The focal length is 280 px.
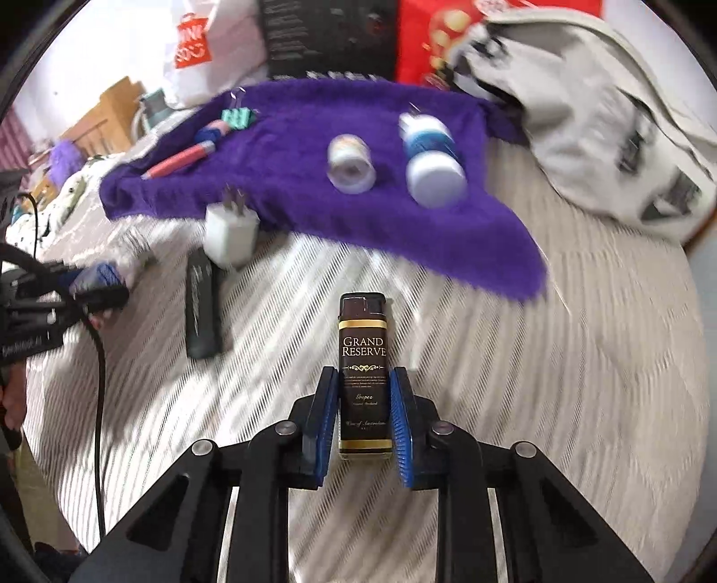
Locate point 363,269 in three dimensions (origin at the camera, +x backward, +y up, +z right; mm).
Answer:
(-155, 20, -1)

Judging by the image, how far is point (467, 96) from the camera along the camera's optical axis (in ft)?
0.670

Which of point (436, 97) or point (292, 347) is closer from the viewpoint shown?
point (292, 347)

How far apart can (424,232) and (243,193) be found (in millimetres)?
106

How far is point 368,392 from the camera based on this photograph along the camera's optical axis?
0.111 meters

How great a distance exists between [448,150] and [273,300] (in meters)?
0.142

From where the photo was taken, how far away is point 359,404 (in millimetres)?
108

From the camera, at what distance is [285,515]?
4.9 cm

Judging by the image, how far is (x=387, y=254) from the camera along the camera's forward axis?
15.8 centimetres

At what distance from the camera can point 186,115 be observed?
0.321m

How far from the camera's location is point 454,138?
0.216 meters

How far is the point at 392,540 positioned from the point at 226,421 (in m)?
0.097

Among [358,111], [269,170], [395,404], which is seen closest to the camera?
[395,404]

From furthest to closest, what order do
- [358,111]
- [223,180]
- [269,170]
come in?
[358,111] > [269,170] > [223,180]

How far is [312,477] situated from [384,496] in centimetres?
5.9

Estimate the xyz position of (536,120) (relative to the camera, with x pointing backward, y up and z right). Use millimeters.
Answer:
(-165, 160, 150)

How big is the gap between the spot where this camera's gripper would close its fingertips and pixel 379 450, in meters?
0.036

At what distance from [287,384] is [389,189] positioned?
142 mm

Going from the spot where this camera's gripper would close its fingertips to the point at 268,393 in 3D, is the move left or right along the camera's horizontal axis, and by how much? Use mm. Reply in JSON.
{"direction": "left", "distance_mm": 48}

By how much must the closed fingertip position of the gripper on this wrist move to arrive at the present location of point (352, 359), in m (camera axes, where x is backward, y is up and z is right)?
(0.011, 0.013, -0.006)

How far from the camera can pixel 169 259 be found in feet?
0.545

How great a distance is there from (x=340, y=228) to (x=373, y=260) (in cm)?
2.6

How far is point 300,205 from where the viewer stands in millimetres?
142

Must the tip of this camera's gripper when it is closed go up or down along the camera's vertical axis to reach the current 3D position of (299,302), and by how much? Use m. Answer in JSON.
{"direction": "up", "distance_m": 0.038}

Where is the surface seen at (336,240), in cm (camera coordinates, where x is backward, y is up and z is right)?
(-16.0, 3.8, -1.6)

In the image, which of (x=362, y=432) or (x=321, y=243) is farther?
(x=321, y=243)

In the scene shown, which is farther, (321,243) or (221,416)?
(321,243)
